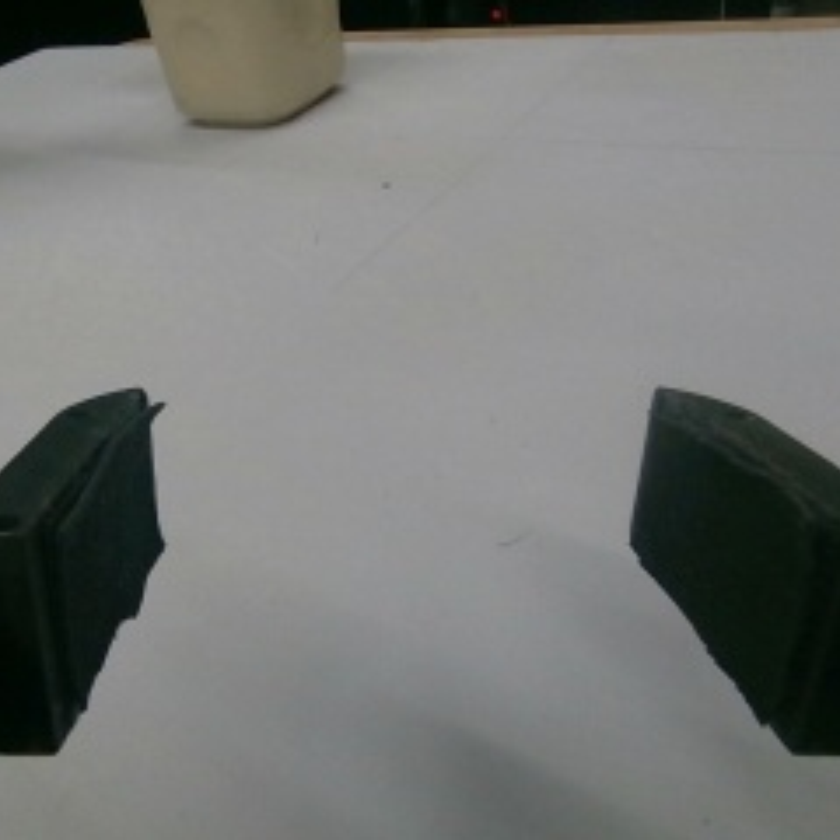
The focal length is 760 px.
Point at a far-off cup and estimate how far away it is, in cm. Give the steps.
Location: (243, 61)
Endpoints: (162, 64), (344, 64)
Apparent size = 344 − 162 = 182 px
Physical size ≈ 9.6 cm
Distance from the camera = focal length × physical size / apparent size = 760 × 9.6 / 182 = 40.1 cm
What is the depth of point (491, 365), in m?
0.21
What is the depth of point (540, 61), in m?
0.40
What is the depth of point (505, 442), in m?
0.18
